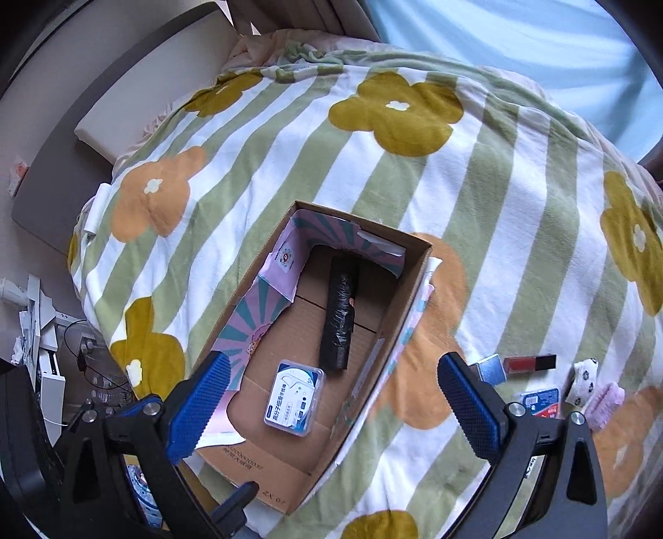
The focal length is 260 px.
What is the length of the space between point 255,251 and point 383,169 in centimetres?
23.9

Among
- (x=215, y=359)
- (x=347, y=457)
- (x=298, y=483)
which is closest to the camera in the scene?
(x=215, y=359)

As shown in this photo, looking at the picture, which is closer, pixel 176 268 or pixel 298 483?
pixel 298 483

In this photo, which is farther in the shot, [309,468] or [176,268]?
[176,268]

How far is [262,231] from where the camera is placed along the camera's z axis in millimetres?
393

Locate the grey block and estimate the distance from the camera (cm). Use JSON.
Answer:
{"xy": [491, 369], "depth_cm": 24.5}

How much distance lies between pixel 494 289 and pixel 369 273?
0.583ft

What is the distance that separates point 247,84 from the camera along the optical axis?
0.551 m

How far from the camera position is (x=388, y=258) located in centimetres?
30.3

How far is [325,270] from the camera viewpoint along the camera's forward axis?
35.4 centimetres

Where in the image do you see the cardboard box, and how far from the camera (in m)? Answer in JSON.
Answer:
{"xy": [408, 286], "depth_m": 0.246}

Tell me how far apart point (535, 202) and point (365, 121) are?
32.2cm

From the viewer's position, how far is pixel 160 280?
41.1cm

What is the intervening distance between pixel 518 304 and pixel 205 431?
0.441 metres

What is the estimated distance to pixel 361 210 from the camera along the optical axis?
1.188 ft

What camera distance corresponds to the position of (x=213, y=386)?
0.299 ft

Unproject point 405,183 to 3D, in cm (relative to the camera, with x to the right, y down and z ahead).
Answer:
(11.4, -15.0, 35.5)

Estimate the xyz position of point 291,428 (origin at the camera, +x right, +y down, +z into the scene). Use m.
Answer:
(-0.046, 0.172, 0.262)

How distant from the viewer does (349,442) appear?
0.194m
